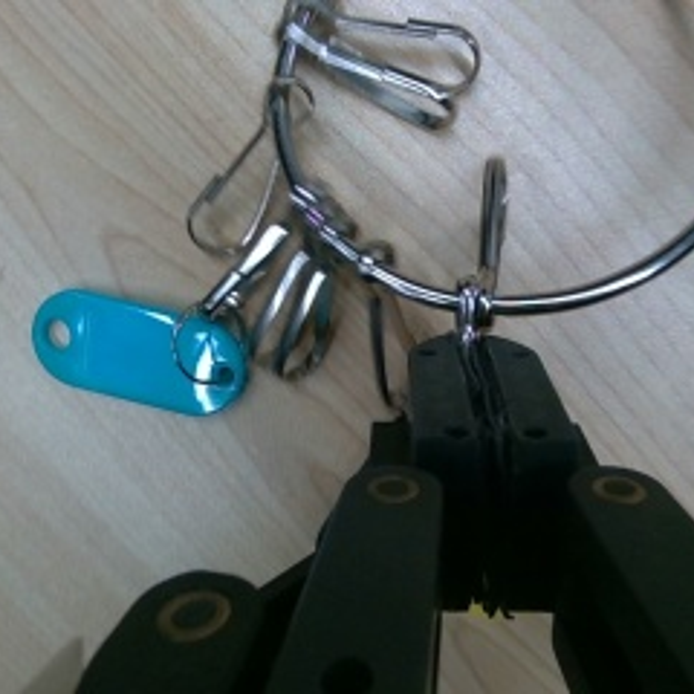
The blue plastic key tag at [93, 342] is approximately 2.0 cm in width.
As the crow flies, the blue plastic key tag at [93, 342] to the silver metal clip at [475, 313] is 7.9 cm.
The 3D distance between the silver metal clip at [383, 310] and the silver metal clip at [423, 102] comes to 4.3 cm.
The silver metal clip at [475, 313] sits 12.9 cm from the camera.
